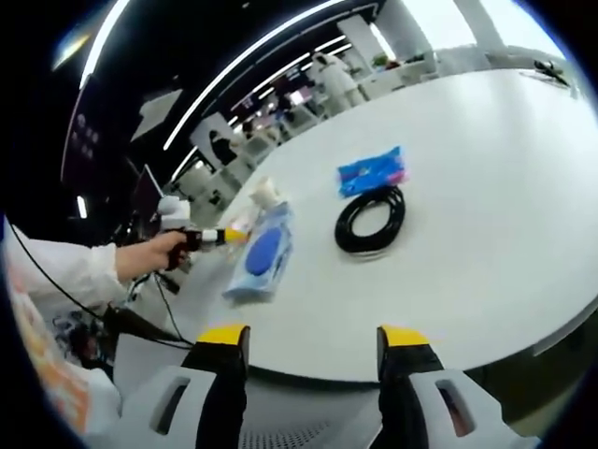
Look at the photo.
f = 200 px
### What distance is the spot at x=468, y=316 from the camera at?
Approximately 0.12 meters.

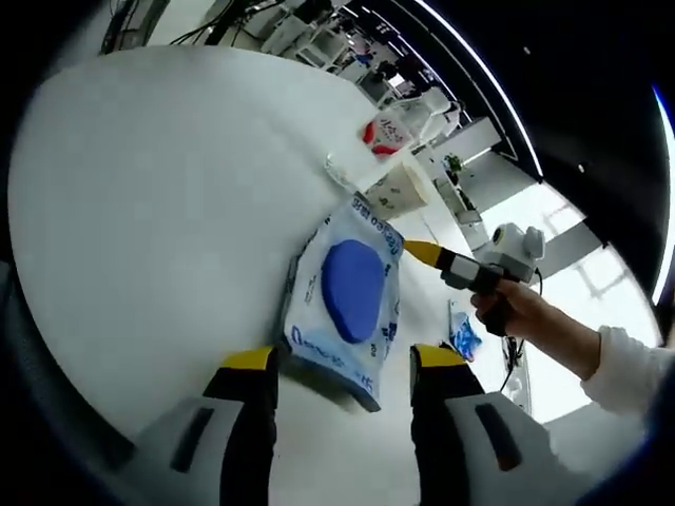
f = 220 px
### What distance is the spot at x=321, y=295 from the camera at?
Approximately 0.17 meters.

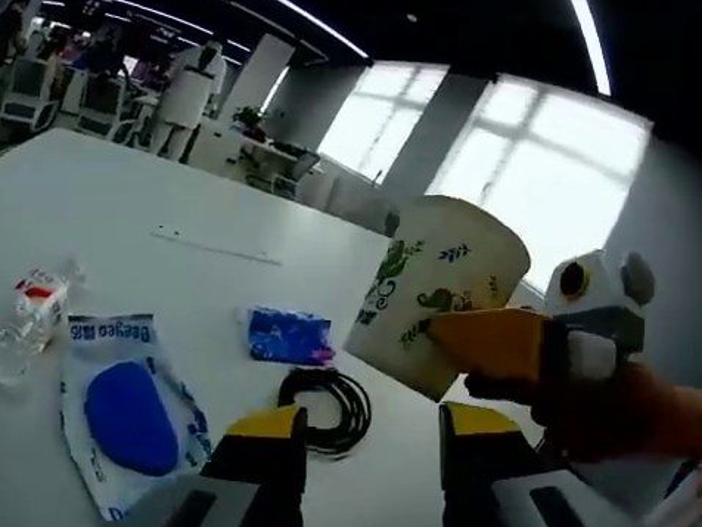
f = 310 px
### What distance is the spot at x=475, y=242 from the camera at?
Approximately 0.13 meters.

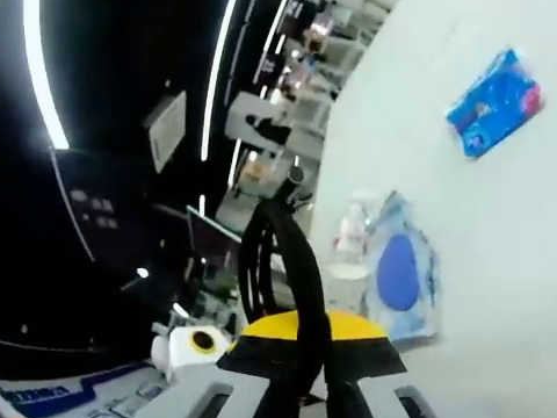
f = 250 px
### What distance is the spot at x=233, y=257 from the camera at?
Approximately 0.78 meters.

